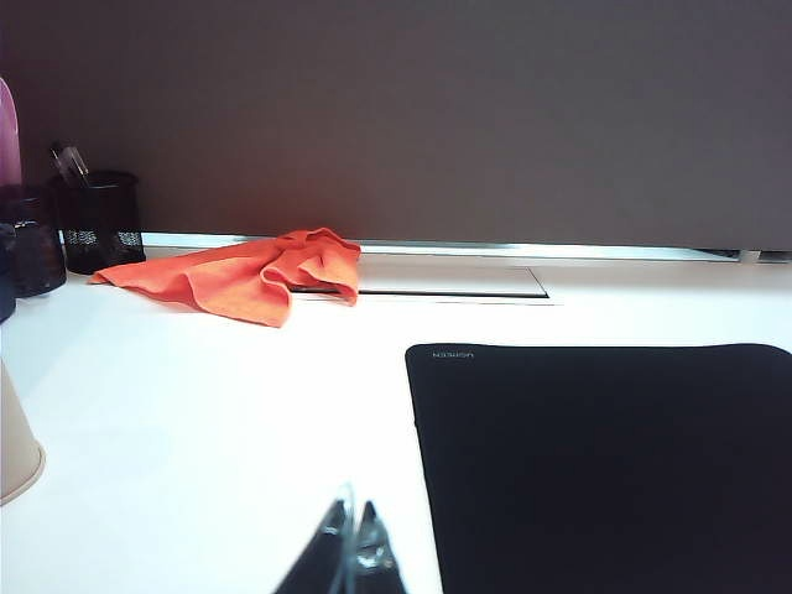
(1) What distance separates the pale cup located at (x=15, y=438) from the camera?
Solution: Estimated at 32.7 centimeters.
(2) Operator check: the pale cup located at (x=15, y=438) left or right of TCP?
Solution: For the pale cup located at (x=15, y=438), it's left.
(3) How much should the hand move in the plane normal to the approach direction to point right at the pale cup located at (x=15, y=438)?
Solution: You'd move 22.0 centimeters to the left and 15.0 centimeters down.
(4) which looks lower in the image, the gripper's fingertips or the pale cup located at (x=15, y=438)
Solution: In the image, the gripper's fingertips appear lower than the pale cup located at (x=15, y=438).
